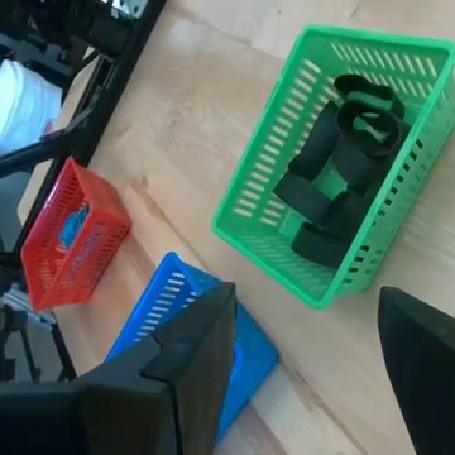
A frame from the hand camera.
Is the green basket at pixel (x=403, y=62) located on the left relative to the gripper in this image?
No
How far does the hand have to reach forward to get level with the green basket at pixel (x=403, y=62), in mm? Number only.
158
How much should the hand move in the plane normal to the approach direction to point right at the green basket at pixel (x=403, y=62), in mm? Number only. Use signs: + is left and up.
-65, +64
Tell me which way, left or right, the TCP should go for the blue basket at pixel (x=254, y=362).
left
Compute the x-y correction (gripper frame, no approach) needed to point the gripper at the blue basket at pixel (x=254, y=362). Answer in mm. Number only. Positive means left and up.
+22, -119
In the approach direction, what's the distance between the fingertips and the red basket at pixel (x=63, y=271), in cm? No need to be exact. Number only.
30
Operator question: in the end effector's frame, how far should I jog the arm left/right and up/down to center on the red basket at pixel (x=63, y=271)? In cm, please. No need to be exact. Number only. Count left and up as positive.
+24, -14
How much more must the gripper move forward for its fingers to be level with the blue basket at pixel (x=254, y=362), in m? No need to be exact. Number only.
0.12
